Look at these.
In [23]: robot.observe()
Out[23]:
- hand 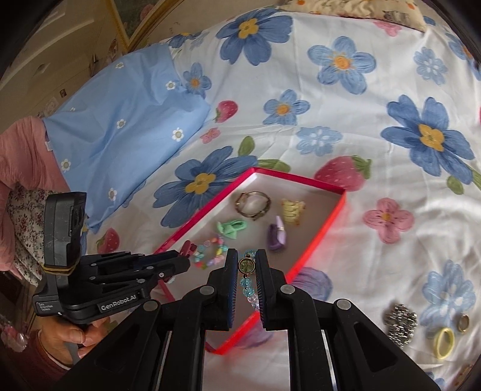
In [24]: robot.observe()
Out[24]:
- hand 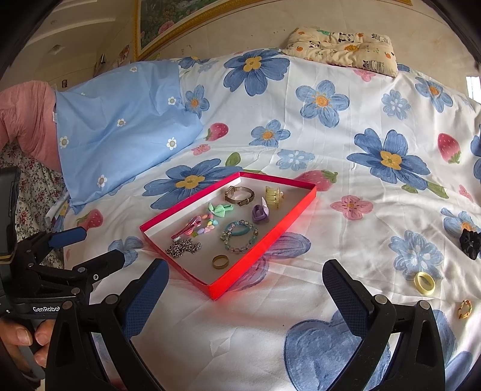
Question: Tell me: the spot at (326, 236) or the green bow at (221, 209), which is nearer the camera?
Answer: spot at (326, 236)

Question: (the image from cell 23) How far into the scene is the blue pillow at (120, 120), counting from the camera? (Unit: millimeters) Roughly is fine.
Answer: 590

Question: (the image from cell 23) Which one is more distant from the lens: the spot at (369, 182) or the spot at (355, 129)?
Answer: spot at (355, 129)

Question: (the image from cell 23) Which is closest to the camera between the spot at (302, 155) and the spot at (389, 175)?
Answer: spot at (389, 175)

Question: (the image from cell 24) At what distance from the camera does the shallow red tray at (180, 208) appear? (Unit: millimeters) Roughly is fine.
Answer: 360

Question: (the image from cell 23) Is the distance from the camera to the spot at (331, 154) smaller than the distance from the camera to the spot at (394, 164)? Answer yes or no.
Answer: no

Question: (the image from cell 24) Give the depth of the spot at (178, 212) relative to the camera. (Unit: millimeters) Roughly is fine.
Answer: 354

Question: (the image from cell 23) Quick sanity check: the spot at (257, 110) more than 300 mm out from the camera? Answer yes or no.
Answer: yes

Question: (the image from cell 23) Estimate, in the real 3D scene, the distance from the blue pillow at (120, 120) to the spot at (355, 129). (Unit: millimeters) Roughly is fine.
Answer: 837

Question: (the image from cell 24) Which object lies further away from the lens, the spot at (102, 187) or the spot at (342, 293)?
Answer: spot at (102, 187)

